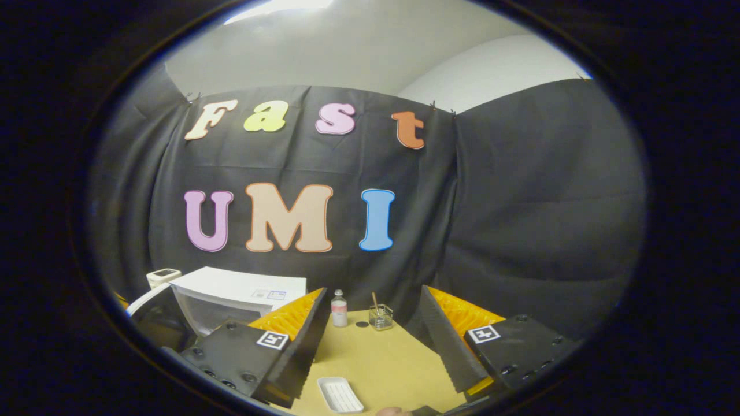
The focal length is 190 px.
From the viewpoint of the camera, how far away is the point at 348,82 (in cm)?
160.3

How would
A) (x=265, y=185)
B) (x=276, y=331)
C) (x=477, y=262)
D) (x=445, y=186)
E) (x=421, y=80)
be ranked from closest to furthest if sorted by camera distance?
(x=276, y=331) < (x=265, y=185) < (x=477, y=262) < (x=445, y=186) < (x=421, y=80)

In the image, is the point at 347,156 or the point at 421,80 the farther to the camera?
the point at 421,80

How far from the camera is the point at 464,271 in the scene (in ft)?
2.787

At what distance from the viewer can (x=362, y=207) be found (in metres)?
0.838

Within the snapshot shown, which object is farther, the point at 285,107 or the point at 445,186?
the point at 445,186

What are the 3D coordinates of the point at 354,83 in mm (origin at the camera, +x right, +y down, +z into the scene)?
(-186, -1673, 1626)

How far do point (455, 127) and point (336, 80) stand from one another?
58.49 inches

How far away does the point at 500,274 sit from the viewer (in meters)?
0.658

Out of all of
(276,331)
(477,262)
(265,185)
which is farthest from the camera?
(477,262)

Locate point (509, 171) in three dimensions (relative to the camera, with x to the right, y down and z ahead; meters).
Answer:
(0.660, -0.221, 0.684)

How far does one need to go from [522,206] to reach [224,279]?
1189 millimetres

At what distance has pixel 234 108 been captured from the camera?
639mm

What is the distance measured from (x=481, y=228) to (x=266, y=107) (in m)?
1.306

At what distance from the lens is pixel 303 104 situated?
77.2 centimetres

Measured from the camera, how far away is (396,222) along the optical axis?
2.931 ft

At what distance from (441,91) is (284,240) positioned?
1734mm

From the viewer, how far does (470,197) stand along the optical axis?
2.882 ft

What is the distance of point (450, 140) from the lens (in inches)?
39.69

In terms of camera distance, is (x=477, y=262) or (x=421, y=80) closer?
(x=477, y=262)

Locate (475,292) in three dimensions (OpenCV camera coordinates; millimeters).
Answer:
(536, 463, 755)

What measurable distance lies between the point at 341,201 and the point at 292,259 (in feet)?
1.177

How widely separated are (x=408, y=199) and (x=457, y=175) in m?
0.365
